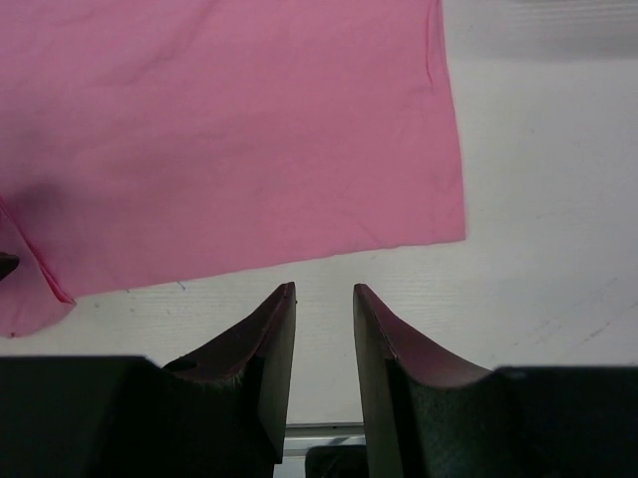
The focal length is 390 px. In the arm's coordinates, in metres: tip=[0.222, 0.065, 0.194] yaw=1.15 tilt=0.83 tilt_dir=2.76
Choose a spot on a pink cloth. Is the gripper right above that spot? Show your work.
Pink cloth: at (193, 138)
Where the gripper would land: (335, 255)
Error right in the picture ≈ -0.117 m
Error up in the picture ≈ 0.098 m
Picture right, in the arm's axes = (cos(yaw), sin(yaw)) = (cos(1.15), sin(1.15)) = (0.408, 0.913)
Picture up, in the arm's axes = (-sin(yaw), cos(yaw)) = (-0.913, 0.408)
Move = error right × picture right + error up × picture up = -0.117 × (0.408, 0.913) + 0.098 × (-0.913, 0.408) = (-0.137, -0.067) m
Goal = tip + move = (0.222, 0.065) + (-0.137, -0.067) = (0.085, -0.002) m
Distance to move = √((-0.137)² + (-0.067)²) = 0.153 m
Lined up (within 0.02 m)? 0.153 ≥ 0.02, so no
